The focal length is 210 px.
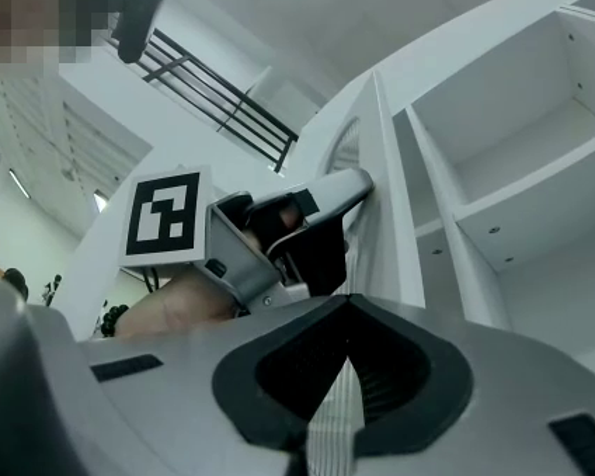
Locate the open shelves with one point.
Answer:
[573, 157]

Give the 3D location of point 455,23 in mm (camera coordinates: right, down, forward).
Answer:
(937, -1335, 654)

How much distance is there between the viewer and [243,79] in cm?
253.3

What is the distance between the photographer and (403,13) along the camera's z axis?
2.176 metres

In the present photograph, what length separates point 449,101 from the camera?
0.311 meters

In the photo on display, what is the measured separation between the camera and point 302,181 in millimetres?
1425

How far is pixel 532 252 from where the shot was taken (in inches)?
8.54

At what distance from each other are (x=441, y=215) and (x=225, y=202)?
0.222 metres

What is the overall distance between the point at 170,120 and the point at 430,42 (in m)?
1.937

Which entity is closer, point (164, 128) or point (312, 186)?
point (312, 186)

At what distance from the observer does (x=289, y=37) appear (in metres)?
3.113

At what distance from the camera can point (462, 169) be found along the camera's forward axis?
424 mm

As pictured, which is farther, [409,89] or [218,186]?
[218,186]

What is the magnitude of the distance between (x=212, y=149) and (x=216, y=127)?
504 millimetres

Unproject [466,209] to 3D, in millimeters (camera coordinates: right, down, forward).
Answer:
(186, -24, 188)

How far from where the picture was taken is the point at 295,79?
9.255 feet

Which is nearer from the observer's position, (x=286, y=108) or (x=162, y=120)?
(x=162, y=120)

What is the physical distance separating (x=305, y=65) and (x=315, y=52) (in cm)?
55.6
